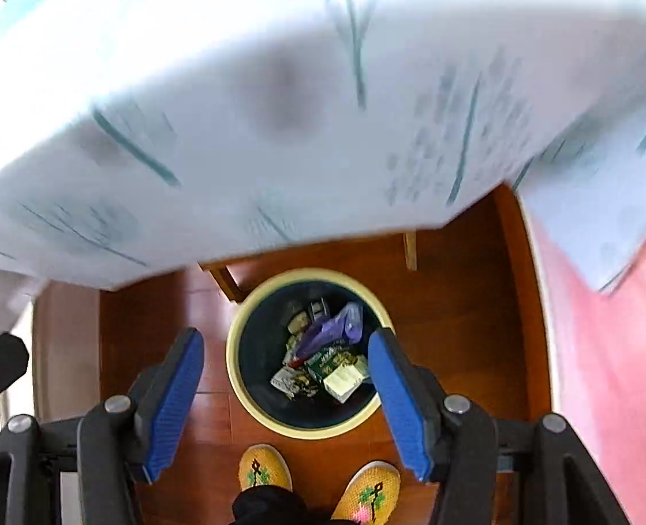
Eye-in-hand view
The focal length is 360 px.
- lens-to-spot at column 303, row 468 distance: 64.5 cm
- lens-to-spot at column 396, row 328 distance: 67.8 cm
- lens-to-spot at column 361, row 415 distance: 43.1 cm
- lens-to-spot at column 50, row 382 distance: 51.1 cm
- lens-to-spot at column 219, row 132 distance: 12.0 cm
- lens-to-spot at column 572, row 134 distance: 18.4 cm
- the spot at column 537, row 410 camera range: 43.0 cm
